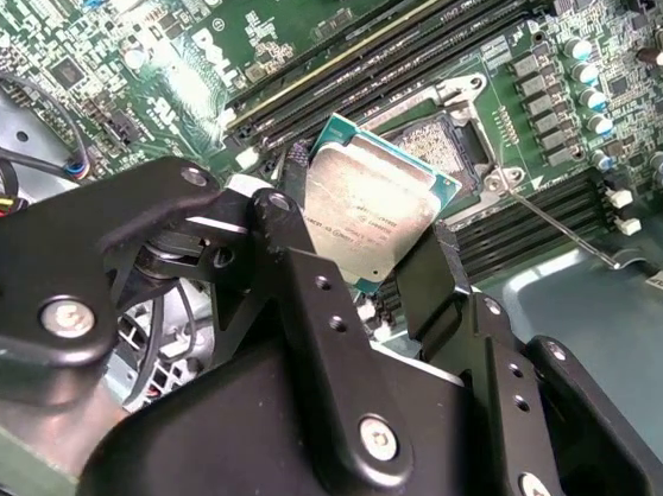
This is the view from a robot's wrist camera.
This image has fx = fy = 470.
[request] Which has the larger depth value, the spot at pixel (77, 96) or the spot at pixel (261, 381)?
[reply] spot at pixel (77, 96)
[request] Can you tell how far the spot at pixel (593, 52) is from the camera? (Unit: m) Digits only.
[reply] 0.211
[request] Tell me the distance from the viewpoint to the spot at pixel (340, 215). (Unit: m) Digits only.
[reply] 0.150
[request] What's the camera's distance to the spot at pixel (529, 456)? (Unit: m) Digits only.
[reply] 0.076
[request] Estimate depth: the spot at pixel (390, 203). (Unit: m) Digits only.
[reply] 0.148
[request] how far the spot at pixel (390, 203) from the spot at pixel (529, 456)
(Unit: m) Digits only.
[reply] 0.087
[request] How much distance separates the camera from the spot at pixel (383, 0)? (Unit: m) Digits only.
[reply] 0.198
